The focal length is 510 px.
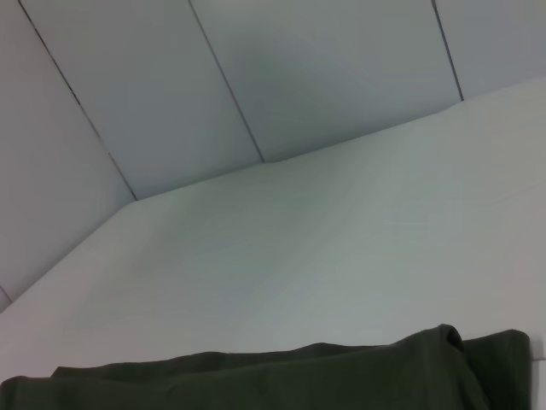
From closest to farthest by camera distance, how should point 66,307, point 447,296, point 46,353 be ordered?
1. point 447,296
2. point 46,353
3. point 66,307

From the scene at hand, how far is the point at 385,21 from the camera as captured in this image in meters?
0.862

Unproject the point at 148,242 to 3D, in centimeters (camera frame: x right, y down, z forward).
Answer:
(-23.0, 6.3, 92.2)

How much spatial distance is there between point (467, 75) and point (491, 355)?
0.611 metres

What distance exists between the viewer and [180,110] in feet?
3.516

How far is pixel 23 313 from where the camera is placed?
87.0 cm

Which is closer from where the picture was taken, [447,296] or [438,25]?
[447,296]

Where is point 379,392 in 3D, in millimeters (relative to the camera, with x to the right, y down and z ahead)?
(74, 136, 381)

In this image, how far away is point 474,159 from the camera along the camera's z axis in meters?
0.666

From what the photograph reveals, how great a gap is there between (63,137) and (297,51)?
53.7cm

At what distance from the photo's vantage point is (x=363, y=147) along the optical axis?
89.5 cm

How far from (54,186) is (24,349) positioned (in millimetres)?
425

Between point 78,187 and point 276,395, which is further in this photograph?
point 78,187

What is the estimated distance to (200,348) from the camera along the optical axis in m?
0.541

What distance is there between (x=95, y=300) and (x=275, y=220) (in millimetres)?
295

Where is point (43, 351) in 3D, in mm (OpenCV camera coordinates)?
(-314, 194, 700)

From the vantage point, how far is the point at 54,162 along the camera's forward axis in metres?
1.078

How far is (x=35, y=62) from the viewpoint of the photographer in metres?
1.084

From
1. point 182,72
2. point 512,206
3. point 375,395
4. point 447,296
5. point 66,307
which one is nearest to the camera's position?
point 375,395

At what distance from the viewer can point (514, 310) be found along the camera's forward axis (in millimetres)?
400

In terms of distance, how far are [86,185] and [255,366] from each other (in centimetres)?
79.5

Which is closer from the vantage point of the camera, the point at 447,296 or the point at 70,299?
the point at 447,296

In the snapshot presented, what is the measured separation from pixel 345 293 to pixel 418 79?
20.04 inches
